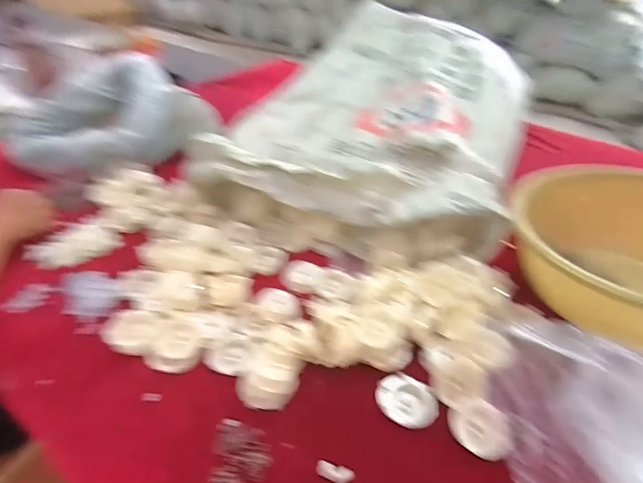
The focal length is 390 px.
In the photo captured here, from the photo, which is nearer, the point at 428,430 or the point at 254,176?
the point at 428,430

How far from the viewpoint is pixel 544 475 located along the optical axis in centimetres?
36.4

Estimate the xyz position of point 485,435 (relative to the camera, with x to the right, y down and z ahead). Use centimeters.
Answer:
(18.2, 21.4, 41.9)

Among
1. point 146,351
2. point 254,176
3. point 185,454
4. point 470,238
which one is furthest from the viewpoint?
point 254,176

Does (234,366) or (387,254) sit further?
(387,254)

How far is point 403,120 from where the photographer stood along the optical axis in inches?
28.17

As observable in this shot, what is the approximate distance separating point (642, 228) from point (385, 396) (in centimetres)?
61.6

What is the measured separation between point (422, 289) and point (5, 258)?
2.030ft

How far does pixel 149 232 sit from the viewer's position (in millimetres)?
699

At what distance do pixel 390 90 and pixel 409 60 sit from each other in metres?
0.085

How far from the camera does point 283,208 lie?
71.1cm

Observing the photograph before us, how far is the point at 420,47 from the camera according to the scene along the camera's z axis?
873mm

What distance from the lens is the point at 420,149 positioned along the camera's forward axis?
67.1 cm

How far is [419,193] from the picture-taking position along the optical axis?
0.599 m

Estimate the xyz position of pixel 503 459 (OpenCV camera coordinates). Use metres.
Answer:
(0.188, 0.224, 0.388)

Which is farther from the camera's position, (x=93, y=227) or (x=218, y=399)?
(x=93, y=227)

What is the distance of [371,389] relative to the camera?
1.508 feet

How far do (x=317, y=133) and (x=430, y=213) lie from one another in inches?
12.20

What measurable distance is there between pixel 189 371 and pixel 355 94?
0.646 meters

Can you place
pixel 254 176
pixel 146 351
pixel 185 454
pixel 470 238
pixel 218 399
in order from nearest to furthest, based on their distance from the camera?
pixel 185 454
pixel 218 399
pixel 146 351
pixel 470 238
pixel 254 176

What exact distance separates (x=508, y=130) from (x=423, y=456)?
2.114 feet

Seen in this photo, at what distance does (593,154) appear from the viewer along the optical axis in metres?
1.172

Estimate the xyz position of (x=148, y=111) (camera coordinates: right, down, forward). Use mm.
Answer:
(-381, -286, 903)
